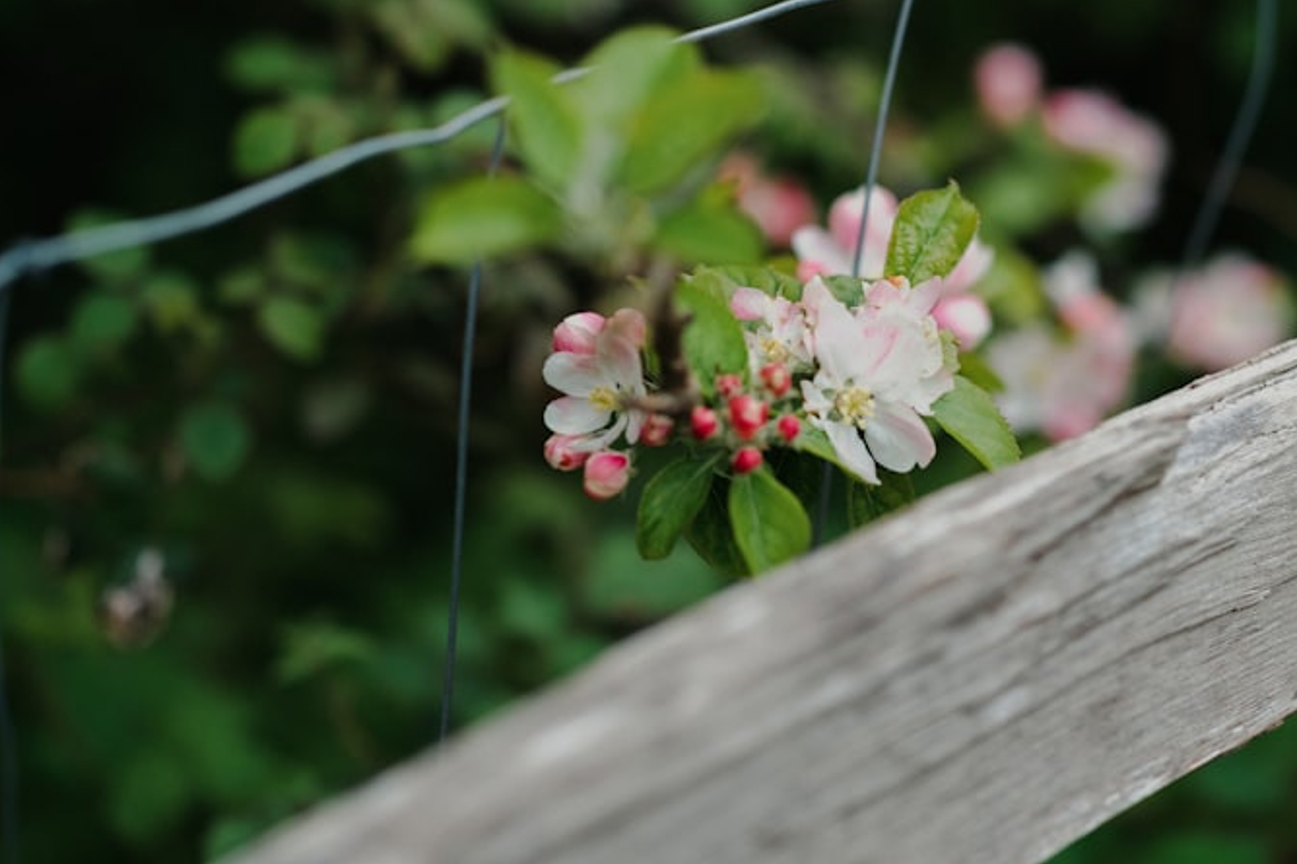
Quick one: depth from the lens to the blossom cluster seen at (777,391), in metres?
I'd estimate 0.488 m.
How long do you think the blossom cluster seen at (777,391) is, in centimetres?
Looks like 8.3 cm.
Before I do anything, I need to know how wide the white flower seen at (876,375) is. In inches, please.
Best guess: 1.5 in.
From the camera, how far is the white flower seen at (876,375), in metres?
0.500 m, roughly.
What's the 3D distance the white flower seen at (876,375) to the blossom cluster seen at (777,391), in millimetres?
Approximately 23 mm.
